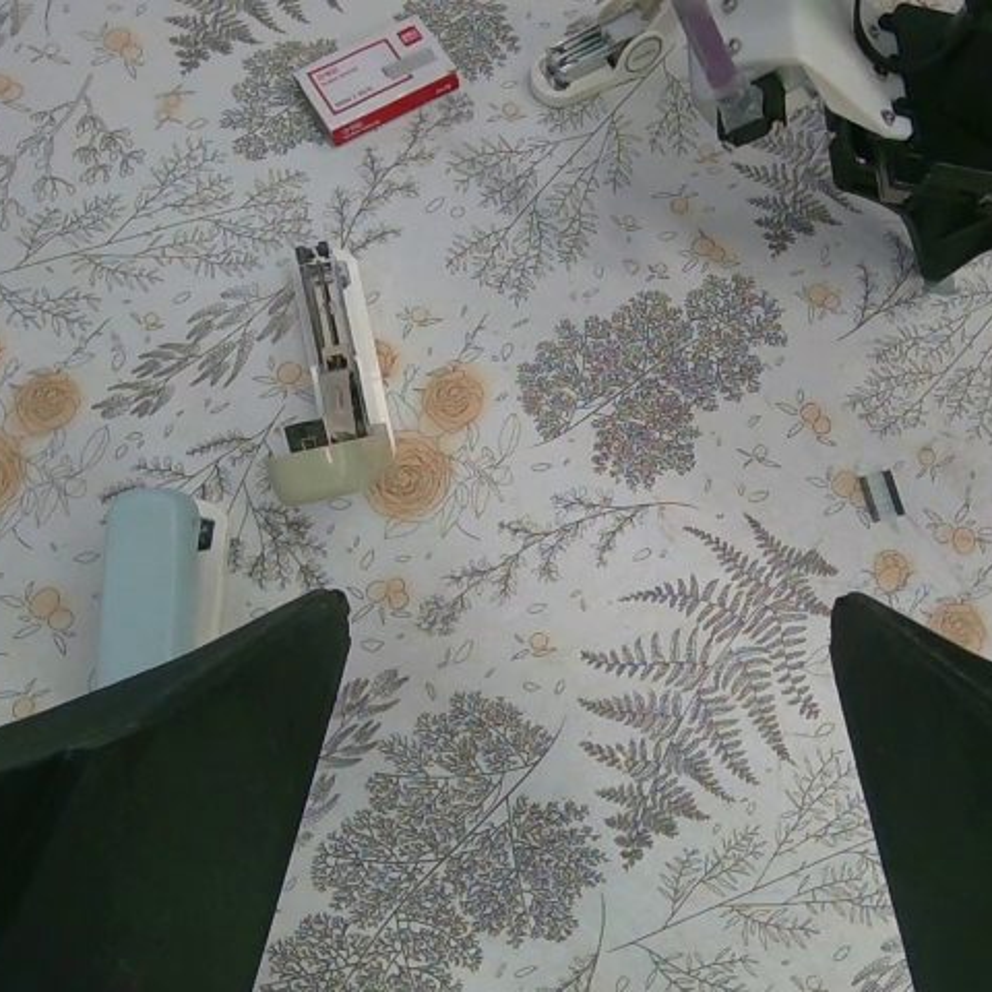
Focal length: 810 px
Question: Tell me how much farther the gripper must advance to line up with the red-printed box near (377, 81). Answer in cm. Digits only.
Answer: 31.7

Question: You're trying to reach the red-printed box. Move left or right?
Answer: left

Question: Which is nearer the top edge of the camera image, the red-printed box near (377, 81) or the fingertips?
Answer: the red-printed box near (377, 81)

